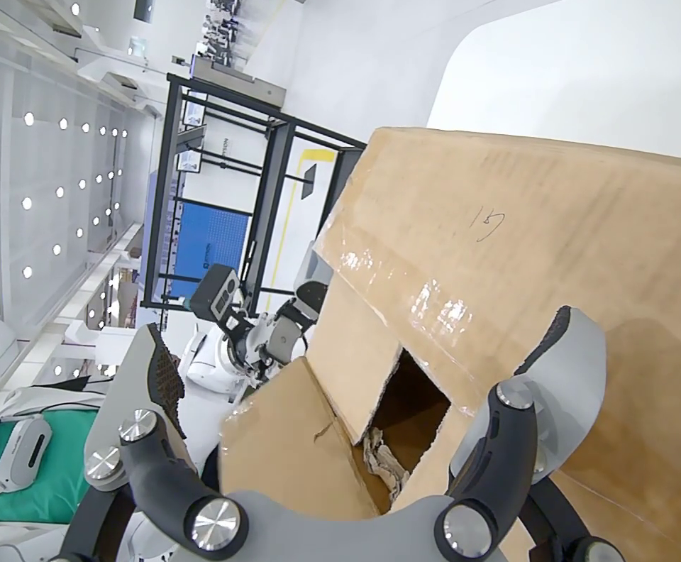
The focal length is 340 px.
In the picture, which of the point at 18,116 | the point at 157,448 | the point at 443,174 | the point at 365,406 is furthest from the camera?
the point at 18,116

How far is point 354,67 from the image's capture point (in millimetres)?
2612

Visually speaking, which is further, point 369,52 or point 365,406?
point 369,52

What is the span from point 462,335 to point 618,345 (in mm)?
63

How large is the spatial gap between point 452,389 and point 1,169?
5816mm

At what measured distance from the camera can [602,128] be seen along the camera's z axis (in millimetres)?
274

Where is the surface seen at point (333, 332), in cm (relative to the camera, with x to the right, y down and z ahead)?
(-1.0, 4.6, 29.4)

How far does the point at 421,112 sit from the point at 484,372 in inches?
73.48

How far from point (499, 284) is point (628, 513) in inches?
3.53

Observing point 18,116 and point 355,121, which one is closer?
point 355,121

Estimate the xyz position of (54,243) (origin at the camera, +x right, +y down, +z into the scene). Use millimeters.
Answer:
(-4179, -519, 5030)

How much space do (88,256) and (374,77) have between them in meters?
5.268

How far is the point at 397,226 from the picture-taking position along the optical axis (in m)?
0.220

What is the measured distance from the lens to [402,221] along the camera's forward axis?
0.217 metres

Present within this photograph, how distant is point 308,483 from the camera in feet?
0.767

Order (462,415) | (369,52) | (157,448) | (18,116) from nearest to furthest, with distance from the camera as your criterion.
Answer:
(157,448), (462,415), (369,52), (18,116)

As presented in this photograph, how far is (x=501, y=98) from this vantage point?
0.379 metres

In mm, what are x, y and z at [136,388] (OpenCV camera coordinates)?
(-56, 30, 93)

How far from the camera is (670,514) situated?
86 mm

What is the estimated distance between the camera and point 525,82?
0.352m

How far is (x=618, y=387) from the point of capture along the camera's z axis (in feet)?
0.346

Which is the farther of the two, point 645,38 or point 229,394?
point 229,394
